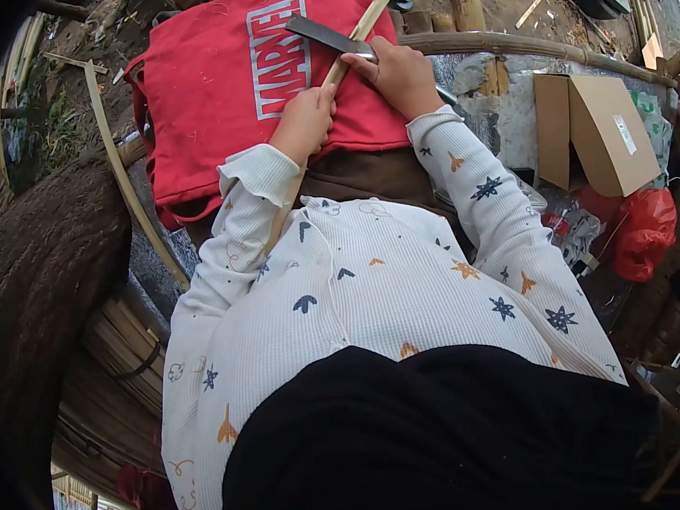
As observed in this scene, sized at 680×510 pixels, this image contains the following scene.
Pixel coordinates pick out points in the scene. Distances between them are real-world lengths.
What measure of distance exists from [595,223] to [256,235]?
832 millimetres

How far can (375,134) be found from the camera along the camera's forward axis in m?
0.328

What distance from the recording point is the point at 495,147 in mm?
481

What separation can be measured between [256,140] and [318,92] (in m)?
0.094

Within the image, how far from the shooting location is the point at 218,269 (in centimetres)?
29.3

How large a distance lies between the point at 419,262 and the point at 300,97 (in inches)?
8.84

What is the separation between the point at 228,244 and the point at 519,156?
23.62 inches

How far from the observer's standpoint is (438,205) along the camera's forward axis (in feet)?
1.401

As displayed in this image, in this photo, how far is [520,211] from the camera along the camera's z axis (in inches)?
11.16

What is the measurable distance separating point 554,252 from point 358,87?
313 mm

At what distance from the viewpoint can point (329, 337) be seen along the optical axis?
0.184 m

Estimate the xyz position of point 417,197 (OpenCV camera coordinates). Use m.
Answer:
(0.110, -0.083, 0.389)

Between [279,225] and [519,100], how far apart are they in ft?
1.754

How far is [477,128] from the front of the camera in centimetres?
47.1

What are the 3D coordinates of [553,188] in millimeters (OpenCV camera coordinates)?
(571, -185, 594)

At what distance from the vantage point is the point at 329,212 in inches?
11.58

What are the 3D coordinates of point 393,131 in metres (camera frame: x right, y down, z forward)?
(0.064, -0.159, 0.333)

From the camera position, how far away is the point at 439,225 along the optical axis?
33.1 cm
